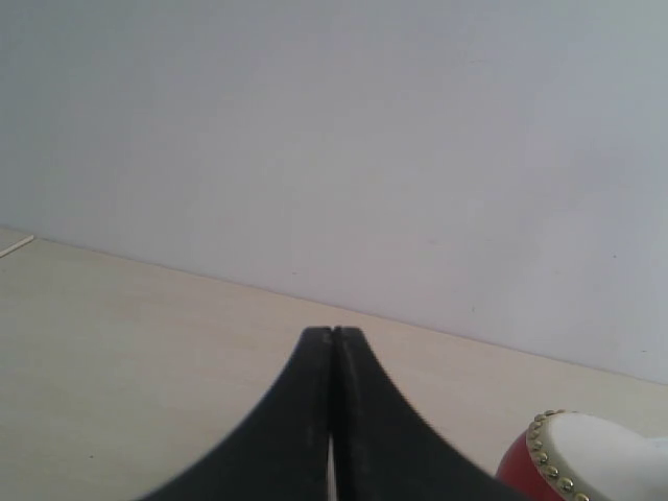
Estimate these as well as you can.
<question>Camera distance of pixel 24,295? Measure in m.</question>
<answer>0.563 m</answer>
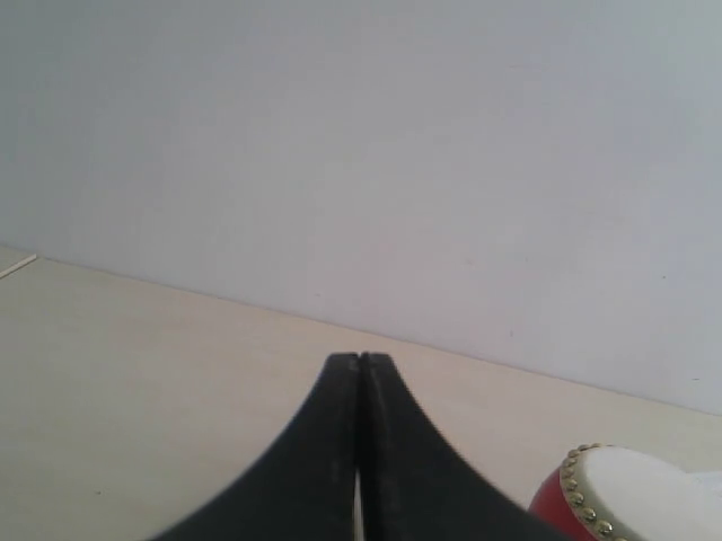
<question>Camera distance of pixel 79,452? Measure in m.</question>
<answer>0.417 m</answer>
